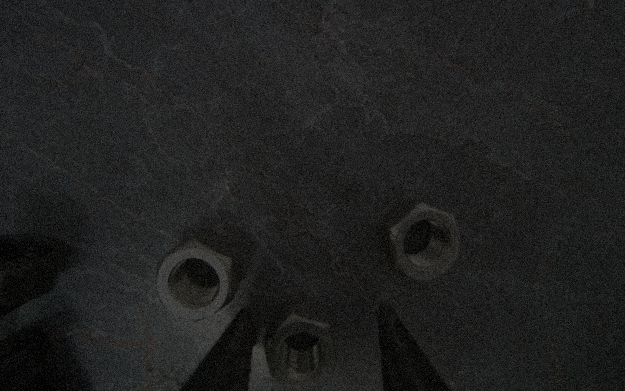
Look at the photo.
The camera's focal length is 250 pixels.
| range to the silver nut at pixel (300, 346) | 102mm |
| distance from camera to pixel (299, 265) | 98mm |
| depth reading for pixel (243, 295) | 98mm |
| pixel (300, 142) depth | 91mm |
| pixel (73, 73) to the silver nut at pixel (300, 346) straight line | 120mm |
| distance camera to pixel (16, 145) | 84mm |
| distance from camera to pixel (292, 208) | 94mm |
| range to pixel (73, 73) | 82mm |
